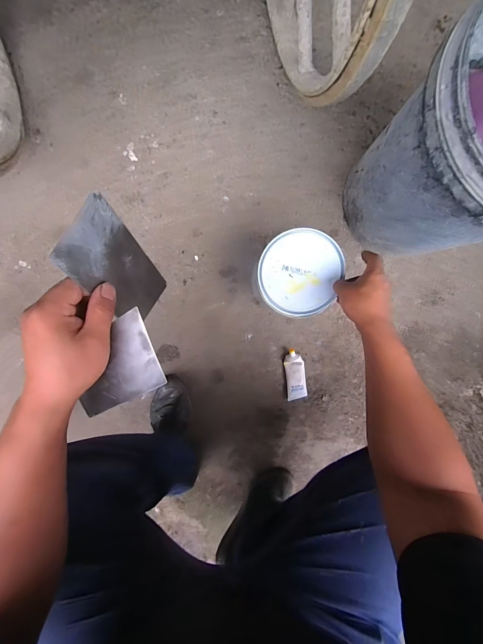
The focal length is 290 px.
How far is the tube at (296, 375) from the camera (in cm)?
70.2
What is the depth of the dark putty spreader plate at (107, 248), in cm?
29.5
